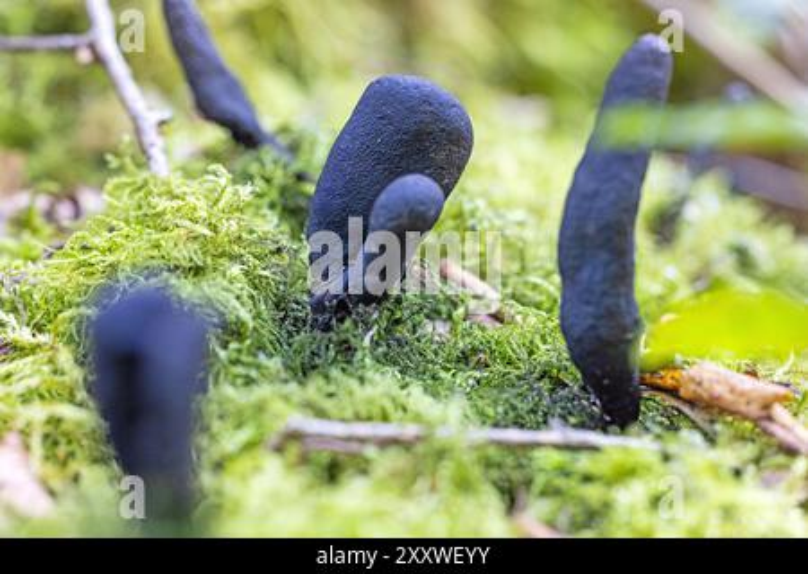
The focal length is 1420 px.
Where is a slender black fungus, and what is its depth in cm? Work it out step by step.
Position in the image: (609, 243)
Endpoints: (606, 415), (641, 38)
Span in pixels = sqrt((641 - 606)^2 + (415 - 38)^2) = 379 px
True span: about 6.0 cm
Distance = focal length * true span / span in pixels = 1420 * 6.0 / 379 = 22.5 cm
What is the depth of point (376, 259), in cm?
23.5
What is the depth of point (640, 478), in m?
0.220
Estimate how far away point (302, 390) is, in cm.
22.7
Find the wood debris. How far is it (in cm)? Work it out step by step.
Position in the image: (417, 433)
Endpoints: (277, 436), (658, 447)
Span in pixels = sqrt((658 - 277)^2 + (447 - 436)^2) = 381 px
True span: about 5.8 cm
Distance = focal length * true span / span in pixels = 1420 * 5.8 / 381 = 21.6 cm
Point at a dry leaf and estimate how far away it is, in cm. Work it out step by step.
Position in the image: (731, 391)
Endpoints: (683, 381), (790, 399)
Span in pixels = sqrt((790 - 683)^2 + (399 - 381)^2) = 109 px
True span: about 1.8 cm
Distance = focal length * true span / span in pixels = 1420 * 1.8 / 109 = 23.4 cm
